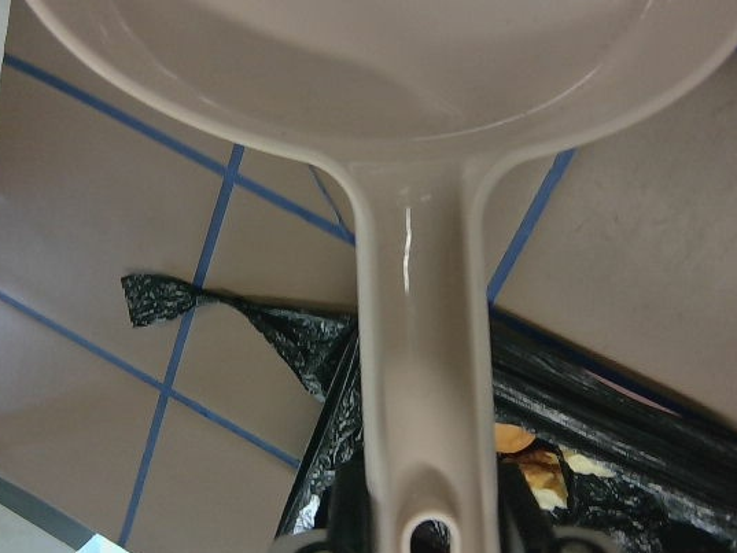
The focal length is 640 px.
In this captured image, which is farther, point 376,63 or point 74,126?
point 74,126

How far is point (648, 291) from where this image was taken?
45.3 centimetres

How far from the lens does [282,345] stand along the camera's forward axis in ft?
1.760

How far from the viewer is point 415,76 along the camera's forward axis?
224mm

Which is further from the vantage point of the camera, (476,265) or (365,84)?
(365,84)

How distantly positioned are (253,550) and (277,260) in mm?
318

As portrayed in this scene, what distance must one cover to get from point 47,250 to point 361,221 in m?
0.537

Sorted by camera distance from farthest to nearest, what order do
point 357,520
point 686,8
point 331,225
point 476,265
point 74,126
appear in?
point 74,126 → point 331,225 → point 686,8 → point 476,265 → point 357,520

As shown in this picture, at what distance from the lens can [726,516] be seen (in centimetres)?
43.1

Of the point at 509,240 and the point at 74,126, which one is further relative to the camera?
the point at 74,126

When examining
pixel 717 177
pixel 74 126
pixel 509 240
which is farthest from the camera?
pixel 74 126

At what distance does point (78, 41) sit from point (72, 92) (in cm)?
40.7

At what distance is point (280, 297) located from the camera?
0.541 m

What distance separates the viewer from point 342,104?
0.745 ft

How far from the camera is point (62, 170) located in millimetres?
566

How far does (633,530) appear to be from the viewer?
46.3cm

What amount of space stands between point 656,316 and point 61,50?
0.516 meters

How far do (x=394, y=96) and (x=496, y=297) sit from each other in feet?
0.932

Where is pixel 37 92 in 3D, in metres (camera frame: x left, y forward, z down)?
(0.283, 0.548, -0.157)

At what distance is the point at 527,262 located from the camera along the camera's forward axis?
0.471 metres

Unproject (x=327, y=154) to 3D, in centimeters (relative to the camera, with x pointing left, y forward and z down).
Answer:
(1.1, 16.5, -3.2)

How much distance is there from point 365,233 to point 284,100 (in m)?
0.086

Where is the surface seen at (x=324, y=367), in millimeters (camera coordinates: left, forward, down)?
(36, 527, 75)
